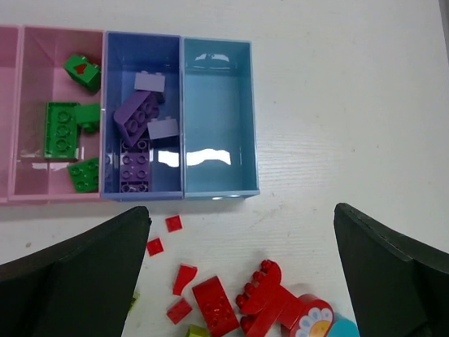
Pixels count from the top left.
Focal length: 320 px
how far do the fingers have to go forward to get to the narrow pink bin at (34, 62) About 20.8 cm.
Determine whether the purple-blue container at (144, 50) is positioned to the right of the gripper in the frame. No.
How far does the narrow pink bin at (34, 62) sit to either side of the jaws? Something like 21.3 cm left.
Would the gripper still be short of the purple-blue container at (144, 50) after advancing 41 cm in the direction it points? No.
If the end effector travels 2 cm straight along where it's pointed, does it stop short of the loose red legos at (272, 298)? Yes.
